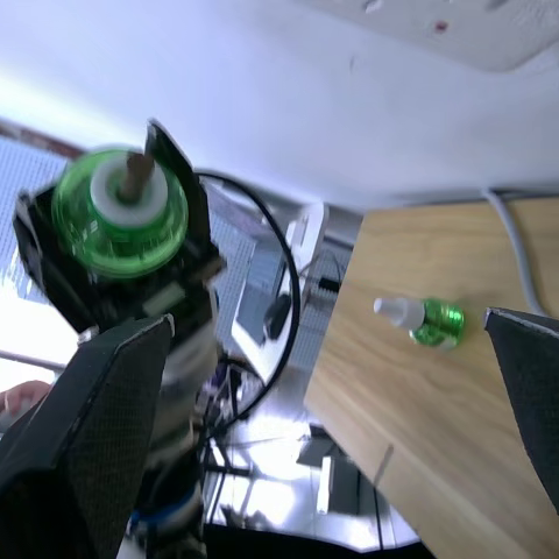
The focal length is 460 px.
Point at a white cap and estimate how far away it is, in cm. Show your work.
Position in the image: (395, 310)
Opposite edges: (376, 312), (425, 315)
Size in pixels = √((425 − 376)² + (315 − 312)²) = 49 px
Physical size ≈ 4.4 cm
Depth = focal length × physical size / size in pixels = 460 × 4.4 / 49 = 41.3 cm
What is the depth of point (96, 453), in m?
0.065
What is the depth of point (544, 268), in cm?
34.4
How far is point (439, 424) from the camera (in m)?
0.404
